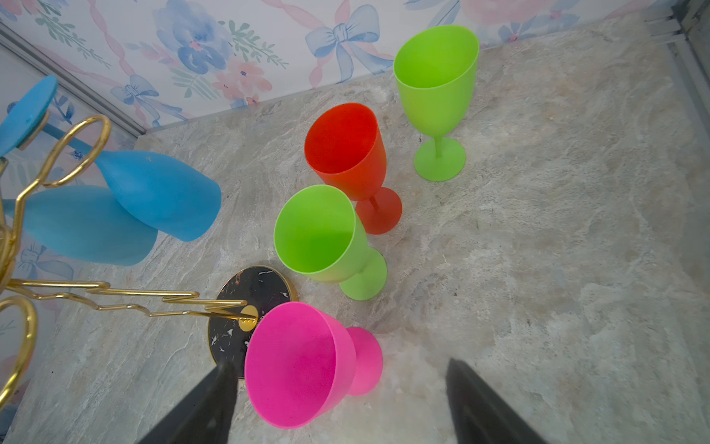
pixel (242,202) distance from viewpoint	52.4 cm
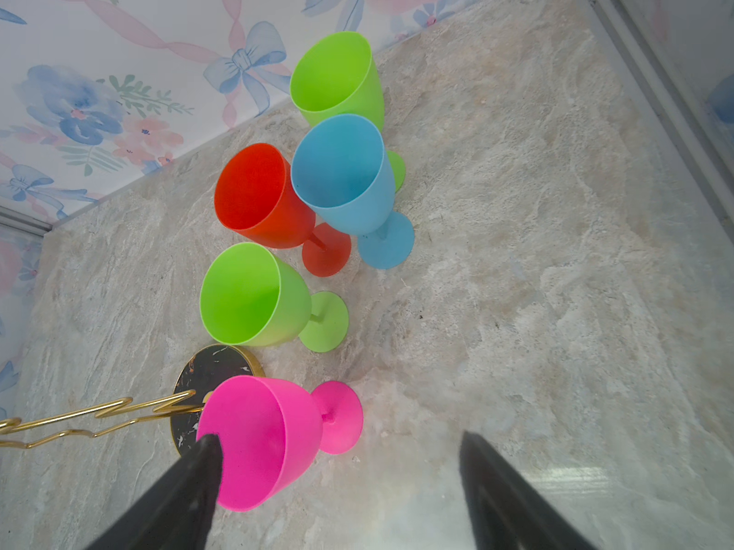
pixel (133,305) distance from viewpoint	53.1 cm
